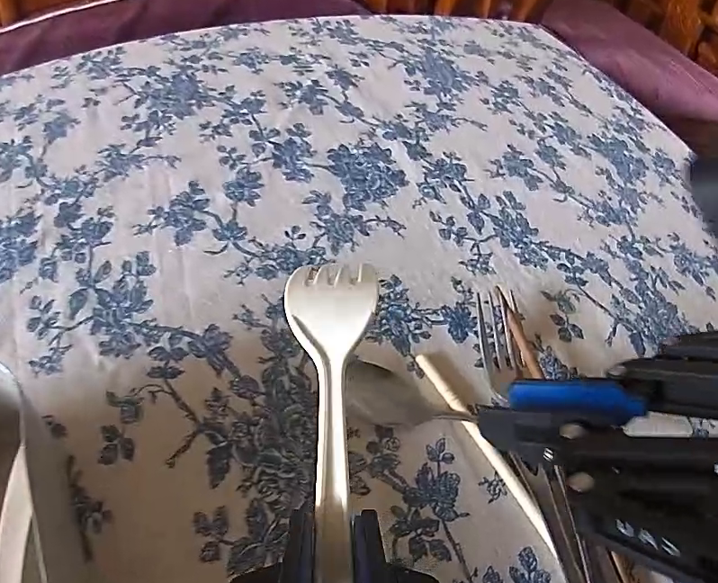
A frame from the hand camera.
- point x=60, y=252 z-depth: 28.0 cm
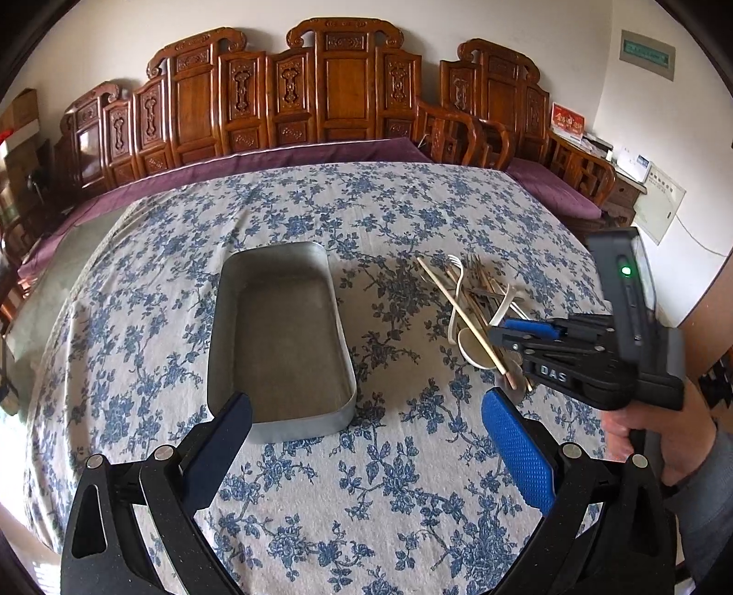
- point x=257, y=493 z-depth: 18.4 cm
